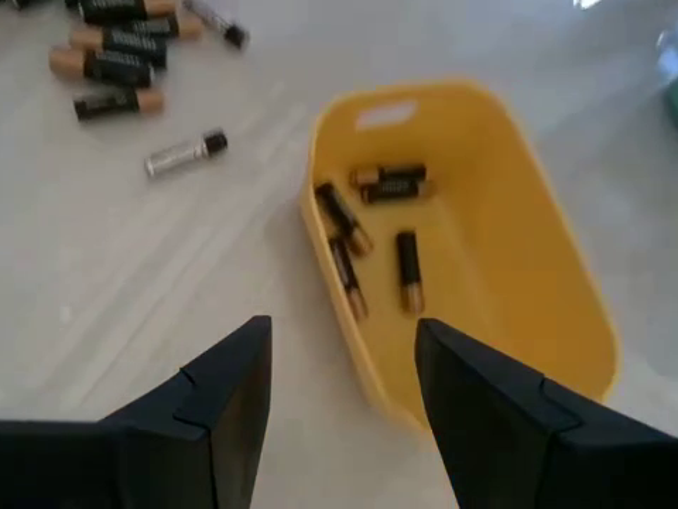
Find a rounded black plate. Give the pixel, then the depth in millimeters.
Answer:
This photo doesn't show any rounded black plate.
